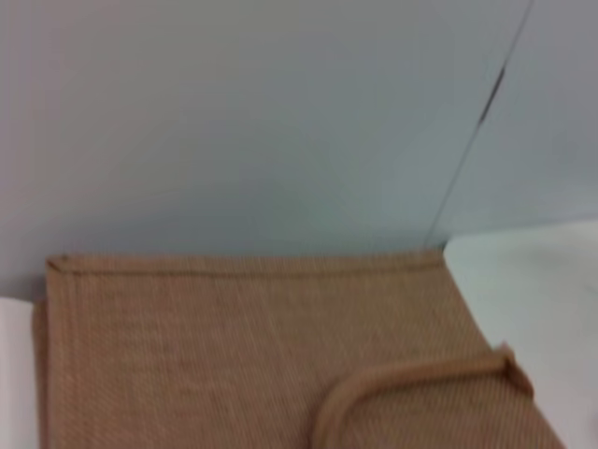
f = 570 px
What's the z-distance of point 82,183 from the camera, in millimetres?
308

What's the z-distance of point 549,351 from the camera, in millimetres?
415

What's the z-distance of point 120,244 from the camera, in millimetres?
350

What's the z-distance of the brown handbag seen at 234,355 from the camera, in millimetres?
297

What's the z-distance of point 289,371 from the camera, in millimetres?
297

